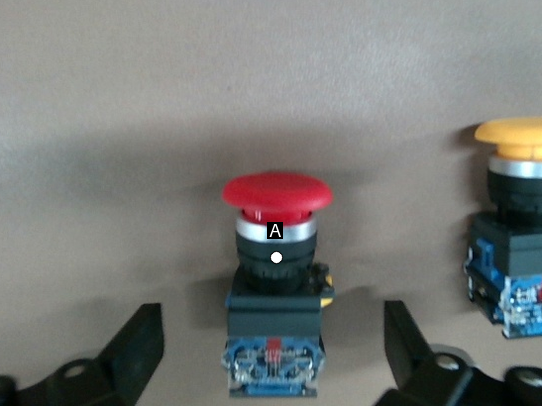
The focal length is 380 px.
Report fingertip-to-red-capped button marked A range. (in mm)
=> 46 mm
